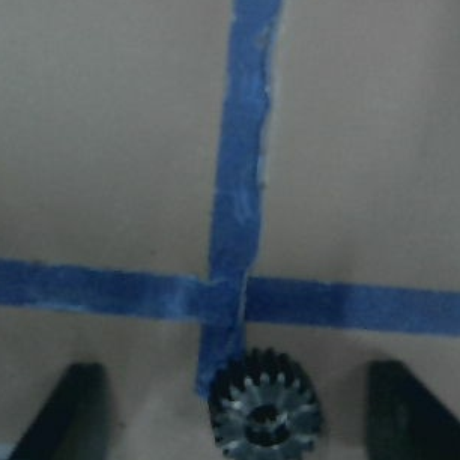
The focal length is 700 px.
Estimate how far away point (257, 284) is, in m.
0.143
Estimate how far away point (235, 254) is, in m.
0.142
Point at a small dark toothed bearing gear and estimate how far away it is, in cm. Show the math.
Location: (262, 403)
Edges: (212, 422), (316, 398)
Apparent size = sqrt((316 - 212)^2 + (422 - 398)^2) = 107 px
True size: about 2.1 cm
Depth = focal length * true size / apparent size = 700 * 2.1 / 107 = 13.7 cm
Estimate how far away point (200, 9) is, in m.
0.133
